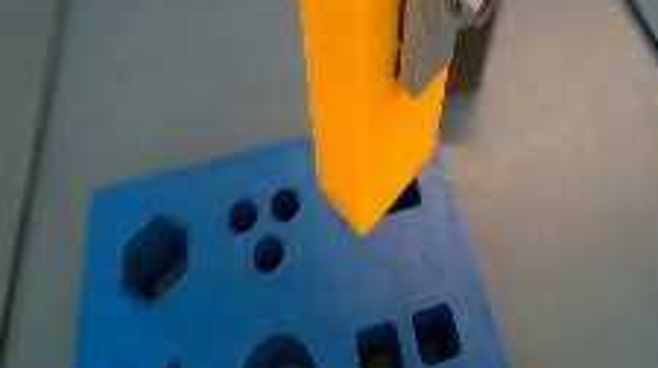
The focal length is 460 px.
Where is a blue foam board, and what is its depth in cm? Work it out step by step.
Location: (194, 296)
Edge pixels: (80, 319), (492, 319)
Size in pixels = 492 - 80 = 412 px
Actual size ≈ 23.2 cm
Distance = focal length · actual size / size in pixels = 460 · 23.2 / 412 = 25.9 cm
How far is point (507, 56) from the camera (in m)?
0.410
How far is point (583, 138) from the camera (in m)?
0.372
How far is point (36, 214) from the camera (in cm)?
34.0
